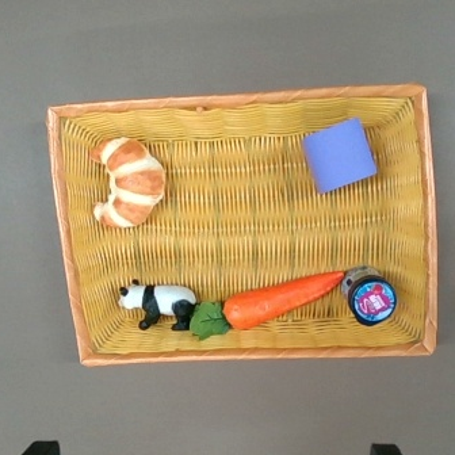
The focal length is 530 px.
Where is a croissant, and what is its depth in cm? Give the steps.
Location: (137, 175)
Opposite edges: (125, 137), (131, 226)
Apparent size = √((131 - 125)² + (226 - 137)²) = 89 px
Physical size ≈ 9.8 cm
Distance from the camera = focal length × physical size / apparent size = 530 × 9.8 / 89 = 58.4 cm
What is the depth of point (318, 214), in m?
0.609
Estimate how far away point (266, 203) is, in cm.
61.2
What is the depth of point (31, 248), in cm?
63.8
